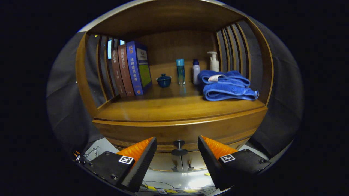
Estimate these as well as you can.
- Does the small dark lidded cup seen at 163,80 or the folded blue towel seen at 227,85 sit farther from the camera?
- My answer is the small dark lidded cup.
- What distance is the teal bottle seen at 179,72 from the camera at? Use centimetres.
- About 37.3 cm from the camera.
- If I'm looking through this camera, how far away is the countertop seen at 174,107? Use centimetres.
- It's 21.7 cm away.
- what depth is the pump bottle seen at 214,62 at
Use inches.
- It's roughly 13.7 in from the lens.
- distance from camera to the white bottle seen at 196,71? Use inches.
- I'd estimate 14.1 in.
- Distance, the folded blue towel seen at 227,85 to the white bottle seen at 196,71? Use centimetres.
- My estimate is 19.1 cm.
